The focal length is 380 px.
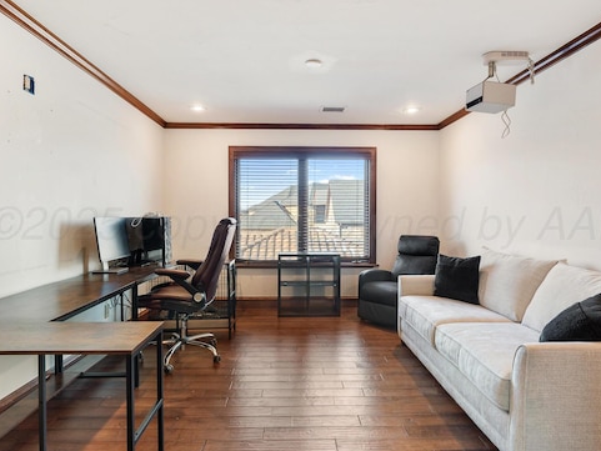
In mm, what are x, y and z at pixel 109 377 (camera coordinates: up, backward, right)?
(-1155, -2937, -1445)

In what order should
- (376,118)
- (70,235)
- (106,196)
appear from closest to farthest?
(70,235) < (106,196) < (376,118)

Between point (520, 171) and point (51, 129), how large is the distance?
155 inches

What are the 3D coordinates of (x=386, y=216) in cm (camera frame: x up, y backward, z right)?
(12, -546, 124)

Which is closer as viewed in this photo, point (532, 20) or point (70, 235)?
point (532, 20)

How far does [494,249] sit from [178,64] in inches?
139

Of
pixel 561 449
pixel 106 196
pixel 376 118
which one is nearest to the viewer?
pixel 561 449

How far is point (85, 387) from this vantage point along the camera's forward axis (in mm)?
2875

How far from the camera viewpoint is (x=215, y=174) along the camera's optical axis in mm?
5397

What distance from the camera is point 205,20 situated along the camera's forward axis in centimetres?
255

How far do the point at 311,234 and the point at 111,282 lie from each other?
3.09 meters

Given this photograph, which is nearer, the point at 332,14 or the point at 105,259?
the point at 332,14

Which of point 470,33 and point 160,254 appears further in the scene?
point 160,254

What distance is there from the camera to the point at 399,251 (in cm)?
510

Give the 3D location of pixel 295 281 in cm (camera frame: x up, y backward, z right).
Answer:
(-76, -516, -6)

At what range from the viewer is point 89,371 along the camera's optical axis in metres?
3.18

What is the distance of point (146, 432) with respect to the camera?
2.29 metres

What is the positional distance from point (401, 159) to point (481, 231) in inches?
65.6

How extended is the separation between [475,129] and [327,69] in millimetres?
2060

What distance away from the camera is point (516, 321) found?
2843mm

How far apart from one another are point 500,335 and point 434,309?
28.6 inches

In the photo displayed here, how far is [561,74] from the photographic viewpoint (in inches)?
116

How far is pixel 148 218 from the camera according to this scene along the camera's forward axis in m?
4.06
